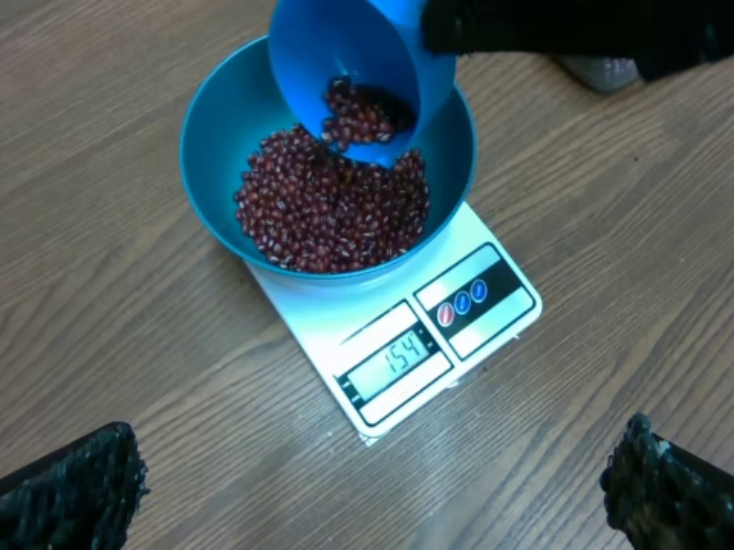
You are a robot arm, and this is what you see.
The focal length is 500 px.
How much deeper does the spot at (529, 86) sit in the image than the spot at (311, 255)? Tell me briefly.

Around 113 millimeters deeper.

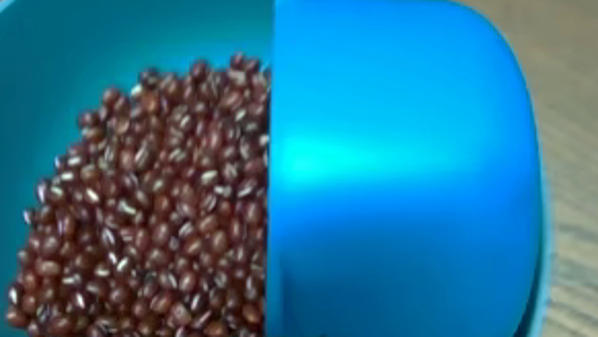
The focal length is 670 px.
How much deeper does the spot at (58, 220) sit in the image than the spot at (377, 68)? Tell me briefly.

Around 101 millimeters deeper.

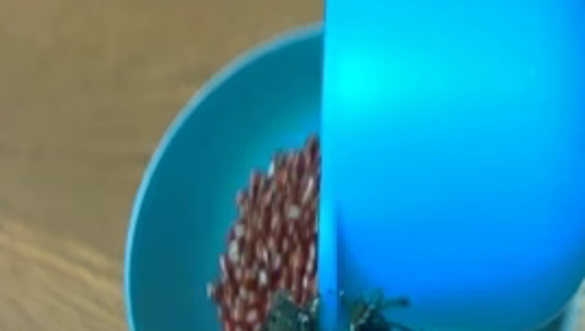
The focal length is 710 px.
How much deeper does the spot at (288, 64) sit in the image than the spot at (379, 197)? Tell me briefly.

Around 183 millimeters deeper.

